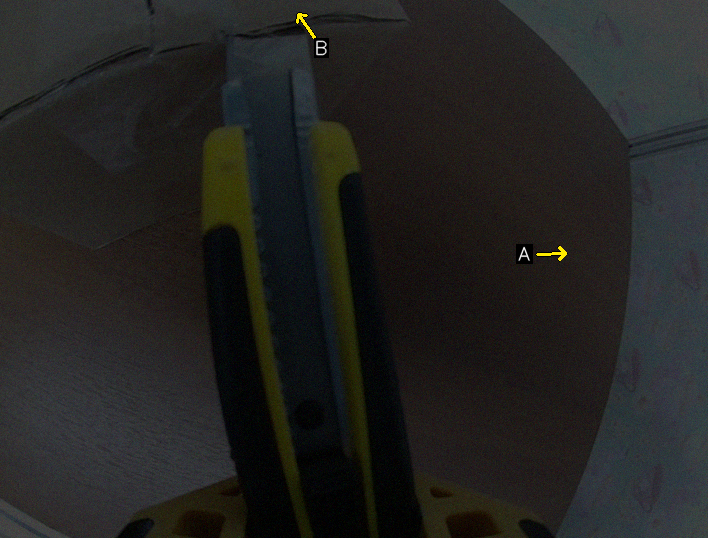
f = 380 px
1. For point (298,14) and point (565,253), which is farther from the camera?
It's point (565,253).
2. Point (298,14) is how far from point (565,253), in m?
approx 0.368 metres
